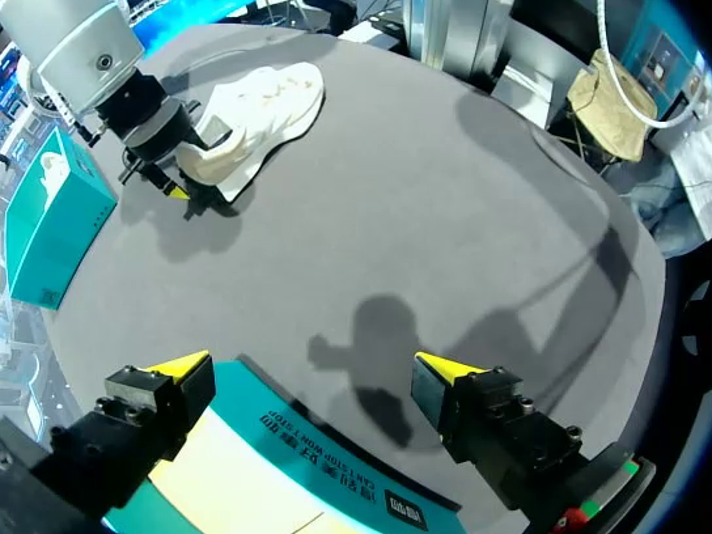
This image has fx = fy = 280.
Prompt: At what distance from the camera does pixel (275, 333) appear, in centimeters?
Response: Approx. 32.1cm

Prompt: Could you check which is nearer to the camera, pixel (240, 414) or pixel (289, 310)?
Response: Pixel (240, 414)

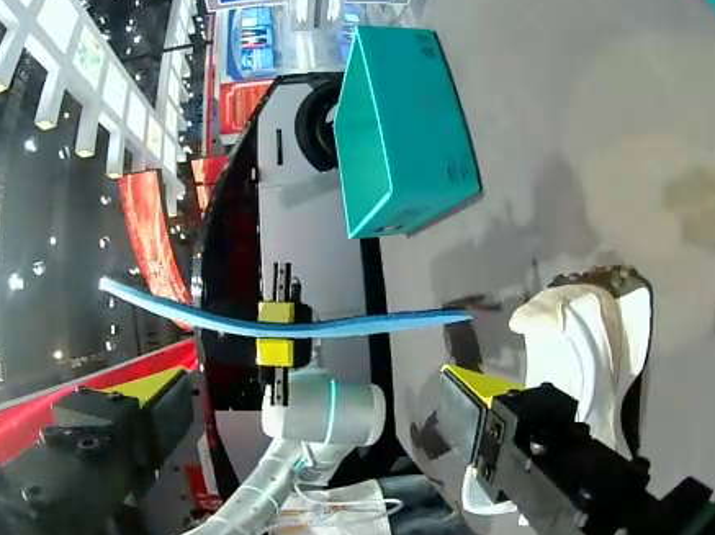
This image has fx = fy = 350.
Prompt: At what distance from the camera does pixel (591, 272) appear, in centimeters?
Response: Approx. 28.3cm

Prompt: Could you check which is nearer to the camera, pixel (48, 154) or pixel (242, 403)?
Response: Pixel (242, 403)

